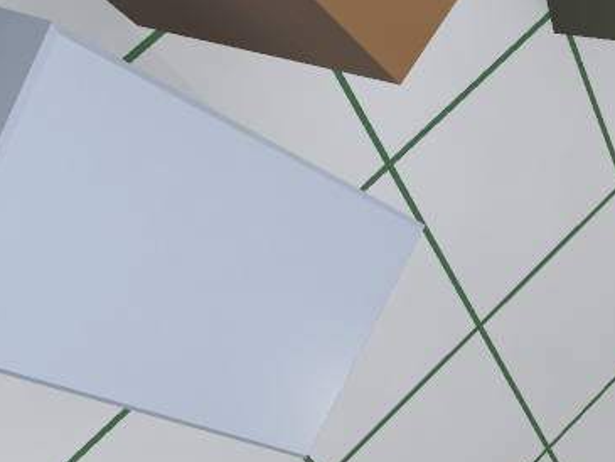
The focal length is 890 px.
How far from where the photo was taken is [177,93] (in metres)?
0.095

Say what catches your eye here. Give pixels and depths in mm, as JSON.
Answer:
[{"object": "block", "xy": [122, 238], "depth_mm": 95}]

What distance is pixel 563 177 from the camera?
19.9 centimetres

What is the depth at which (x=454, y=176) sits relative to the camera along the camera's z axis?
0.182m

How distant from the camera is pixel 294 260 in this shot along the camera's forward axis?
0.108 meters

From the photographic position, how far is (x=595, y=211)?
208mm

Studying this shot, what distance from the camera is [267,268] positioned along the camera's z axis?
0.350 ft

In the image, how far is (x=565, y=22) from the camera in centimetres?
18.1
